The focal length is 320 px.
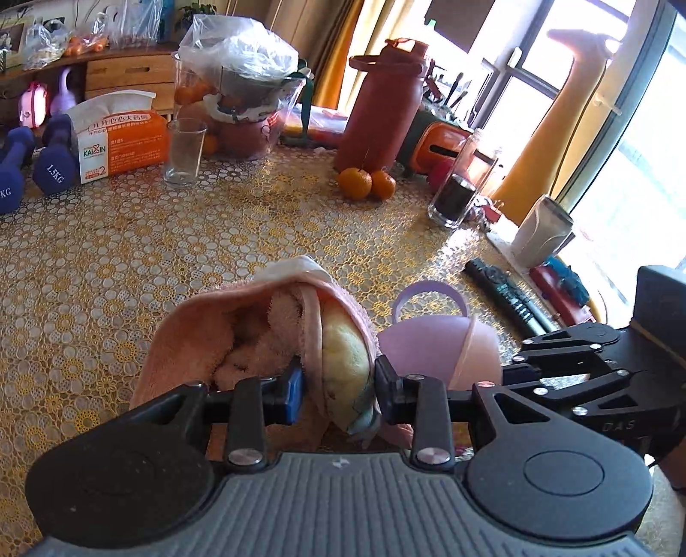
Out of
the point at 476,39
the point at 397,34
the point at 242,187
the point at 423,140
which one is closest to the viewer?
the point at 242,187

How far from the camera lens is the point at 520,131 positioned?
2.305m

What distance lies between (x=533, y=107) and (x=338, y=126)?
262.2cm

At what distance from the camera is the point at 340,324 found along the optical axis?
125 millimetres

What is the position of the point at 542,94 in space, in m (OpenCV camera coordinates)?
(1.776, -1.671, 2.018)

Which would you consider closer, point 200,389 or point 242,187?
point 200,389

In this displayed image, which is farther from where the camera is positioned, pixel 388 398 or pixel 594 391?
pixel 594 391

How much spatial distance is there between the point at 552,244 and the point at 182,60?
675 mm

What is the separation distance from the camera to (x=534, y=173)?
2.826 ft

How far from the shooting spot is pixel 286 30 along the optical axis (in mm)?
1228

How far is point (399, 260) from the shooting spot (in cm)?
41.0

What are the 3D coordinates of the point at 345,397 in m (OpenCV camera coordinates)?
(0.002, 0.044, 0.120)

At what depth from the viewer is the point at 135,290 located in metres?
0.243

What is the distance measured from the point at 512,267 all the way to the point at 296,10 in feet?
5.122

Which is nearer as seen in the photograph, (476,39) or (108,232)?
(108,232)

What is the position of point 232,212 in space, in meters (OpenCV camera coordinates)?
(-0.128, -0.087, 0.362)

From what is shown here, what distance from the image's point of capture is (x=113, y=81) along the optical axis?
0.942 metres

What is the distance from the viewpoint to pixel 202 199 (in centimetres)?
36.0

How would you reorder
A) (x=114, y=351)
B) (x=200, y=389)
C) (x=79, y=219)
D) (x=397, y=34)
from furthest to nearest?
1. (x=397, y=34)
2. (x=79, y=219)
3. (x=114, y=351)
4. (x=200, y=389)

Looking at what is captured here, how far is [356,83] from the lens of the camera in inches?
52.74

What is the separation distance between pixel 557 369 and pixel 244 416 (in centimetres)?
20.2

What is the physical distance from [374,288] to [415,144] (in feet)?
1.216

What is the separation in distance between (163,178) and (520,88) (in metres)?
3.024
